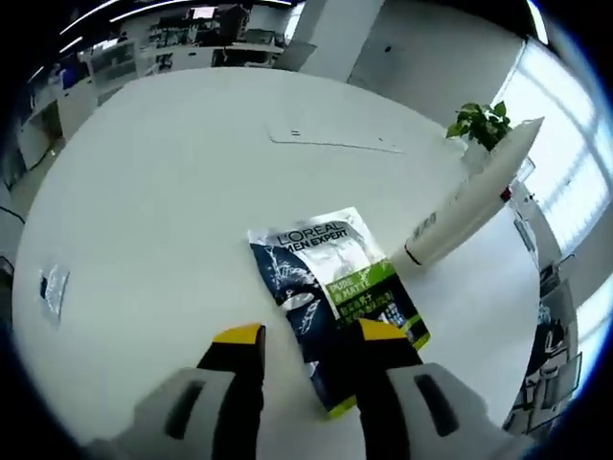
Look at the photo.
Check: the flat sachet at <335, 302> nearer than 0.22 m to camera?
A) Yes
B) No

A

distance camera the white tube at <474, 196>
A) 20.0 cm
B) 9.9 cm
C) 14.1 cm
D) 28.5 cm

B

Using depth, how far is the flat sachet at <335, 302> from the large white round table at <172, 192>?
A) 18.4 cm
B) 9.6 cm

A

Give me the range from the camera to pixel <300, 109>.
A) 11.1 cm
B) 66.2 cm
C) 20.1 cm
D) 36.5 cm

D

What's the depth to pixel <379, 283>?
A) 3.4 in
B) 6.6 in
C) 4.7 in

B

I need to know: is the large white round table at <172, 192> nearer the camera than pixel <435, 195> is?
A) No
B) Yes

B

